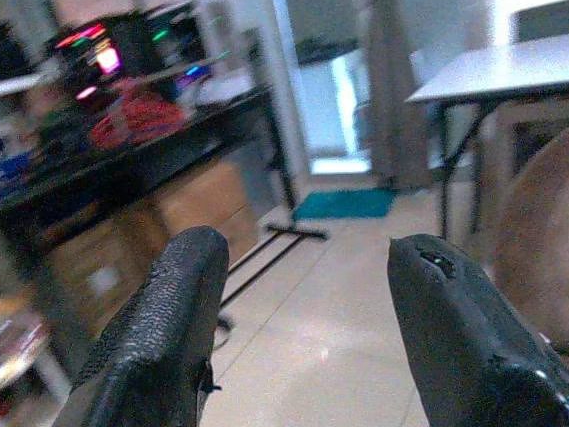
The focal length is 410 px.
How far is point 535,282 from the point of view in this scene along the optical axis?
0.613 m

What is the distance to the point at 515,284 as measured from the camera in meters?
0.629

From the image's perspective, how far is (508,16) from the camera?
1328mm

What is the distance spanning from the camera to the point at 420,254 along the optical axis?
0.283 feet

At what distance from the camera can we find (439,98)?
36.90 inches

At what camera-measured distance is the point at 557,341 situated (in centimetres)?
63.7

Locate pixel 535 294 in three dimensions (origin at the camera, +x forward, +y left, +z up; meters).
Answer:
(0.616, -0.377, -0.122)

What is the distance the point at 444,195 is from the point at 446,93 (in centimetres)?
25.3

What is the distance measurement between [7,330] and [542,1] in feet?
6.023

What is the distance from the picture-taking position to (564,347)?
642 millimetres

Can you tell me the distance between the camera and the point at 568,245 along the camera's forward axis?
607mm

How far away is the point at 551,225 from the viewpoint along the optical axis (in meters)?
0.612

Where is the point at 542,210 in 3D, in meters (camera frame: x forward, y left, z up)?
(0.622, -0.390, 0.004)

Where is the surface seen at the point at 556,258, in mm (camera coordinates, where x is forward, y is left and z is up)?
(606, -401, -66)
